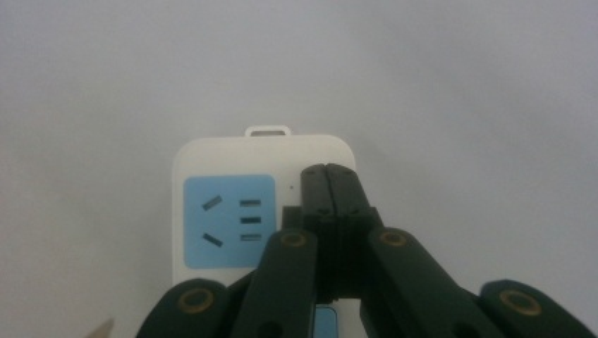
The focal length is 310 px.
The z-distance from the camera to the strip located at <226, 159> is 118 millimetres.
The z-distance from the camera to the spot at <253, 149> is 119 millimetres.
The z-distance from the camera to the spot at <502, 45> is 156 millimetres.
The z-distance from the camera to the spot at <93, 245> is 141 millimetres.
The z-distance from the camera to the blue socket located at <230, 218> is 116 millimetres.
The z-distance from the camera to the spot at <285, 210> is 88 millimetres.
